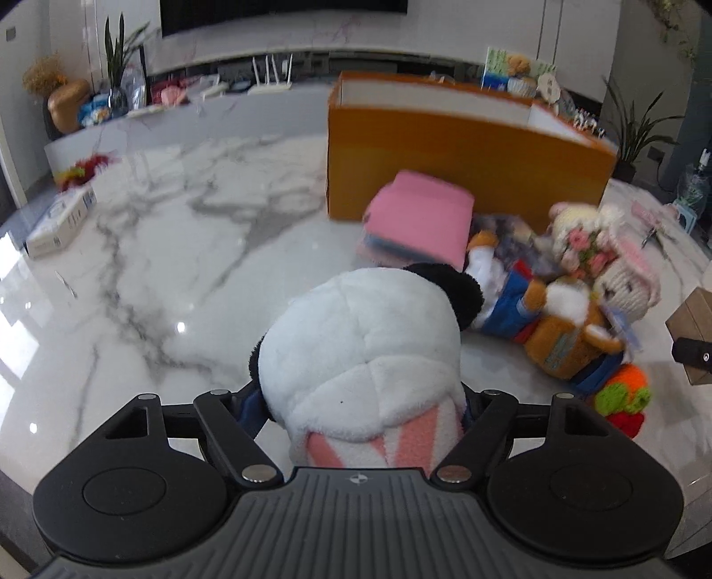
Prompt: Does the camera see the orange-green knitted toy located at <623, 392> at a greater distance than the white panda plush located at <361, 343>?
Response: Yes.

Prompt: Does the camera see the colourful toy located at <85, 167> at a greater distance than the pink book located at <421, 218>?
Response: Yes.

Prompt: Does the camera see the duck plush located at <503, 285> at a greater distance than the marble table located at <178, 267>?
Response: No.

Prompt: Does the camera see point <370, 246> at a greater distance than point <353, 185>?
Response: No.

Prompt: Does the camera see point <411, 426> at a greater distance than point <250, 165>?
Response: No.

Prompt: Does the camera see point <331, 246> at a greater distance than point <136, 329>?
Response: Yes.

